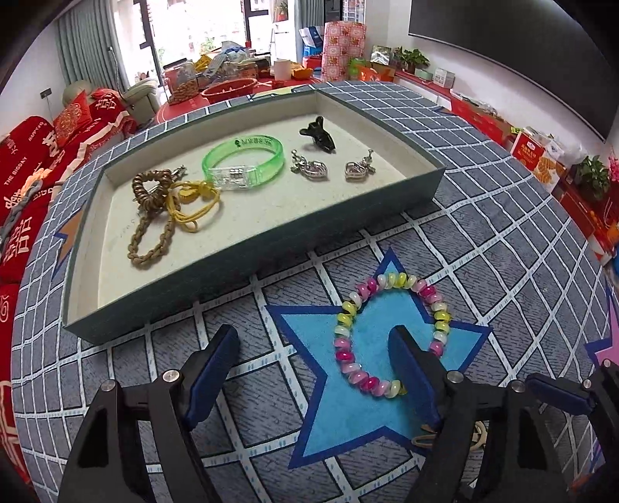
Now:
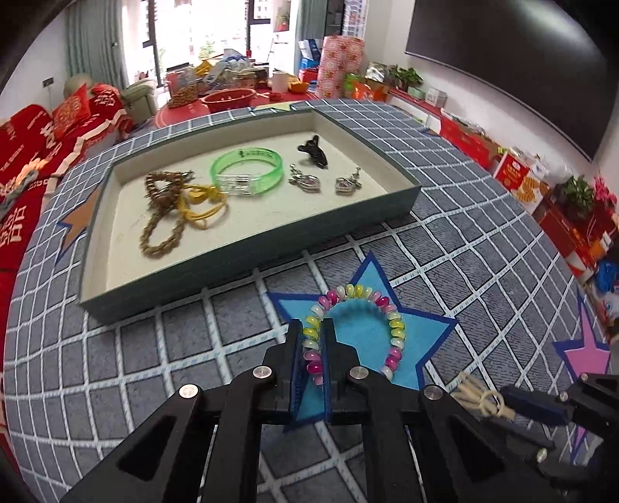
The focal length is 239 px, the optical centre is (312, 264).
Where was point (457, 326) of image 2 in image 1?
[491, 335]
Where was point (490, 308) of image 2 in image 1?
[525, 311]
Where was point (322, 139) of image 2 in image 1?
[327, 121]
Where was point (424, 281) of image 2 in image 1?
[453, 282]
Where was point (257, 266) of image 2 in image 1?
[256, 273]
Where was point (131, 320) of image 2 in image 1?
[122, 340]
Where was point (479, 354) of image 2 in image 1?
[513, 367]
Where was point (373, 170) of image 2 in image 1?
[387, 153]
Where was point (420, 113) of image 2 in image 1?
[429, 94]
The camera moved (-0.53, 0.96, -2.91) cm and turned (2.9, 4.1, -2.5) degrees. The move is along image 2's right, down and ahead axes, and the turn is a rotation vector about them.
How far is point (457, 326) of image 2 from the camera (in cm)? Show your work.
Match in image 1: (491, 335)
Lens distortion: too large to triangulate
Depth by eye ≈ 14.9 cm
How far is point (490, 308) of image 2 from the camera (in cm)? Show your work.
Match in image 1: (525, 311)
Lens distortion: too large to triangulate
Depth by eye ≈ 15.9 cm
